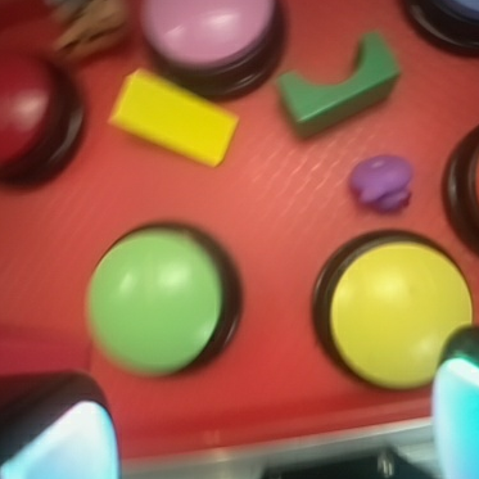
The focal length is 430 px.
Input: Sweeping your eyes across from the right edge, would the red tray at (21,252) be seen before or after the midpoint?
Output: after
Input: Moving the red tray at (21,252) which way, left or right, would make it more off-centre in the picture?
Output: left
Input: Would the block at (156,111) get closer to the centre if the camera's view shifted left?
Output: yes
